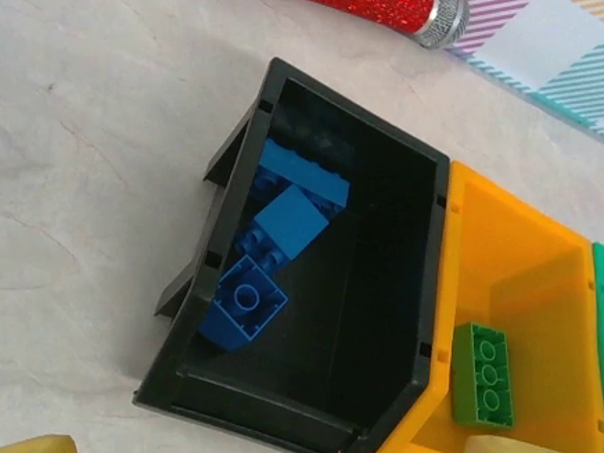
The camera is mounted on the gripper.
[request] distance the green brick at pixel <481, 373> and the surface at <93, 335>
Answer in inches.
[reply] 9.3 inches
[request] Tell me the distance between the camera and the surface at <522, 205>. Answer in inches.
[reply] 13.7 inches
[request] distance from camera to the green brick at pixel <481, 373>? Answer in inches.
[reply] 13.6 inches
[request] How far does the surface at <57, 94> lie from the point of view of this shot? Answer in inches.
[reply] 12.1 inches
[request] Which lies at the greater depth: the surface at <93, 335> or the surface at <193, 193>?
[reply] the surface at <193, 193>
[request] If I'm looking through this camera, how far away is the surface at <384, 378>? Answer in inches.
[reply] 10.6 inches
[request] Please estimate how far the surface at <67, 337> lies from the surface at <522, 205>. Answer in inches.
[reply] 10.9 inches
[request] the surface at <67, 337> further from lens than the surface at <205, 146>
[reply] no
